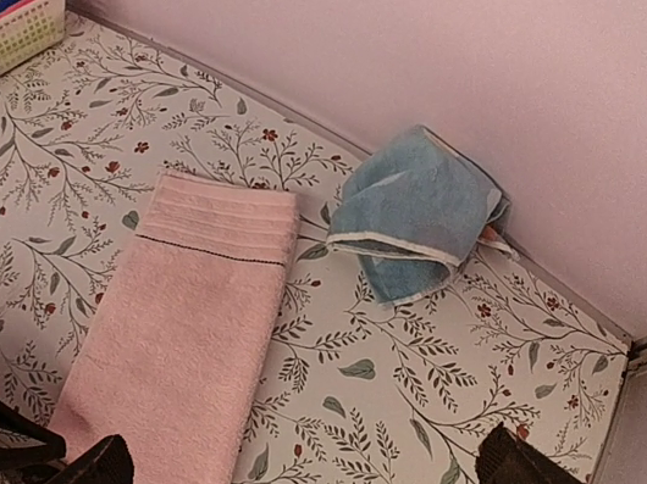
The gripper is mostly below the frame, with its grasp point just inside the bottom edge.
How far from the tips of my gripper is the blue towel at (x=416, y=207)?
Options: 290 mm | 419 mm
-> 290 mm
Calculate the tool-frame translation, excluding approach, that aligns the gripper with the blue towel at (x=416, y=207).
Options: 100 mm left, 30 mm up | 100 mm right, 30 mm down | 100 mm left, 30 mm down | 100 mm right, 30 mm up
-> 100 mm right, 30 mm down
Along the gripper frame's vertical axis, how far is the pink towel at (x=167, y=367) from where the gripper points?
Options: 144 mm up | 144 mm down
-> 144 mm down
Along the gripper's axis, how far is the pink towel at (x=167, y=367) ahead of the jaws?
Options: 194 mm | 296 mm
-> 194 mm
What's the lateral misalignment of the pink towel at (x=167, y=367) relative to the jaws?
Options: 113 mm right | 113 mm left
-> 113 mm left
